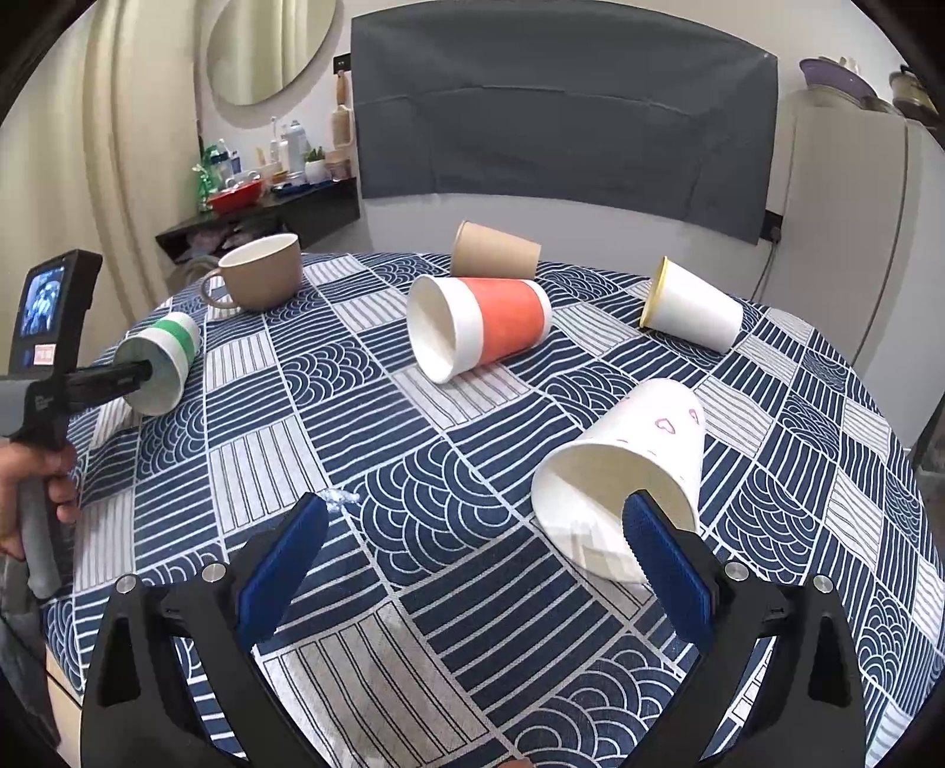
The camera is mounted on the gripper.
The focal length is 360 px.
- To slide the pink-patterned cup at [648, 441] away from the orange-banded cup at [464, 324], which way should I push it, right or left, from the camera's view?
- right
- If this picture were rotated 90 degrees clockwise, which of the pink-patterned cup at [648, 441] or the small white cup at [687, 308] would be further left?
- the pink-patterned cup
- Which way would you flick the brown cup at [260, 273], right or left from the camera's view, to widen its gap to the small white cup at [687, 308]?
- left
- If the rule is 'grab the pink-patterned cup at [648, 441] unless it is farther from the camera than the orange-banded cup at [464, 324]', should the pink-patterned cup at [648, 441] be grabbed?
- yes
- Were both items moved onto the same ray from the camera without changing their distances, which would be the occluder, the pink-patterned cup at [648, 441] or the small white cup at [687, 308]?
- the pink-patterned cup
